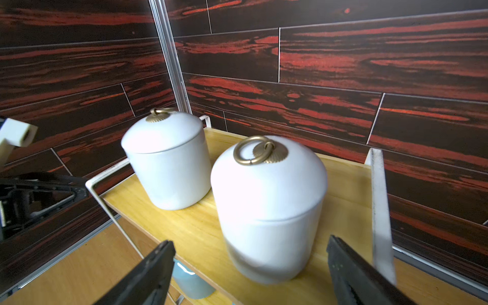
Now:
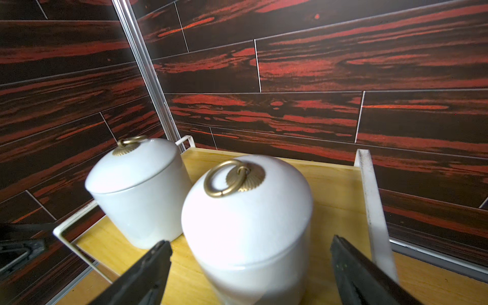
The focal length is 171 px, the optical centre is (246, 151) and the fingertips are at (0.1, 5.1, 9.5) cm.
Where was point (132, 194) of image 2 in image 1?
[160, 157]
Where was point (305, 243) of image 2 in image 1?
[315, 217]
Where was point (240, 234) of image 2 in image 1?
[263, 197]
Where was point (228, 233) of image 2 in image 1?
[253, 196]
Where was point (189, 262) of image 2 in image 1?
[203, 226]
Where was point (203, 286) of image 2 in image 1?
[216, 246]
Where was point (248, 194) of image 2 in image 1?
[272, 166]
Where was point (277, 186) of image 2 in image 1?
[298, 163]
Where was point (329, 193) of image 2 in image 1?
[337, 185]
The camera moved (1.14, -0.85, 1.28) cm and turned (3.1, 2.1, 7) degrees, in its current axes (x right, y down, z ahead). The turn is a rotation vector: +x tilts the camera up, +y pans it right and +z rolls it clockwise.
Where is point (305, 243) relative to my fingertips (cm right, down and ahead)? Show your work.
In image 1: (315, 217)
Lens distortion: small
With the camera's turn undone = (315, 217) rotated by (-3.1, -2.1, -7) degrees = (317, 218)
Disparity in y = 218 - 243 = -25 px
Pixels from centre = 218 - 151 = 67 px
Depth = (focal length * move down - pixels from centre * move ahead) / disparity = (171 * (-0.85) - 67 * 1.28) / (-25) = (-145.35 - 85.76) / (-25) = -231.11 / (-25) = 9.2 cm
Right of the camera ~ 3.2 cm
Down from the camera ~ 4.7 cm
Offset = (right, down, depth) - fingertips = (3.2, 4.7, 9.2) - (0.1, 5.1, 9.5) = (3.1, -0.4, -0.3) cm
Is that point where the fingertips would close? maybe
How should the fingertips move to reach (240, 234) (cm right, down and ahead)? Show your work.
In image 1: (263, 197)
Lens distortion: small
With the camera's turn undone = (263, 197) rotated by (-3.1, -2.1, -7) degrees = (263, 205)
Disparity in y = 205 - 234 = -29 px
Pixels from centre = 205 - 151 = 54 px
Depth = (focal length * move down - pixels from centre * move ahead) / disparity = (171 * (-0.85) - 54 * 1.28) / (-29) = (-145.35 - 69.12) / (-29) = -214.47 / (-29) = 7.4 cm
Right of the camera ~ -0.3 cm
Down from the camera ~ 3.4 cm
Offset = (right, down, depth) - fingertips = (-0.3, 3.4, 7.4) - (0.1, 5.1, 9.5) = (-0.4, -1.7, -2.1) cm
Is that point where the fingertips would close? no
